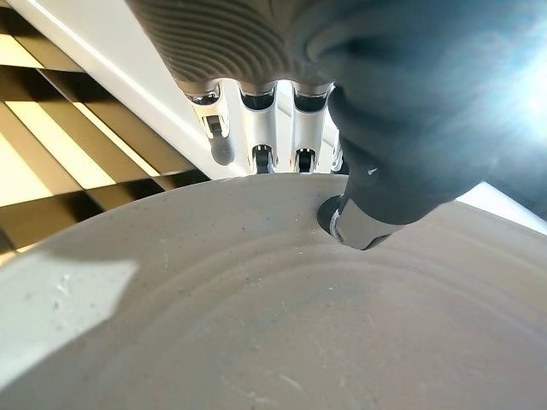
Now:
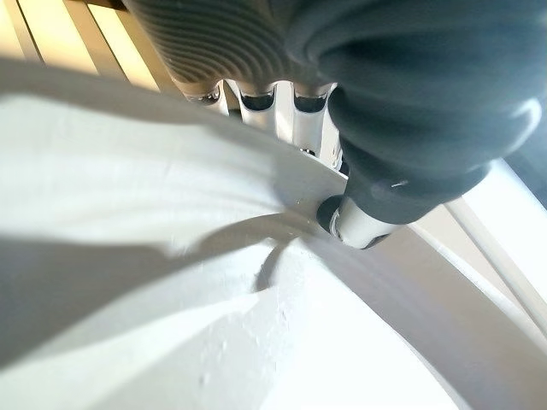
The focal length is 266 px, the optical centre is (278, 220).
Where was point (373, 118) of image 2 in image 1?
on the gripper
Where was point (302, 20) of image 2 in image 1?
on the gripper
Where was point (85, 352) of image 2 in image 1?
out of view
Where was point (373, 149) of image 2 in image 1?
on the gripper
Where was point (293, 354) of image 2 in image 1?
out of view
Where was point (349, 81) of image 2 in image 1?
on the gripper
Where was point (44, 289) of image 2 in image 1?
out of view
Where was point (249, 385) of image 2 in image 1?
out of view
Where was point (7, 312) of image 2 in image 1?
out of view
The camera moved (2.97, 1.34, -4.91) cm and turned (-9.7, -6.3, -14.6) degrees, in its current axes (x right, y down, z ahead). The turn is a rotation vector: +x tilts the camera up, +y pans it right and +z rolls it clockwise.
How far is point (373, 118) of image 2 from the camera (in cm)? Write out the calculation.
Match in image 1: it moves with the camera, so can't triangulate
Depth ≈ 6.8 cm
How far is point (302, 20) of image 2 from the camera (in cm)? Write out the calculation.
Match in image 1: it moves with the camera, so can't triangulate
Depth ≈ 6.3 cm
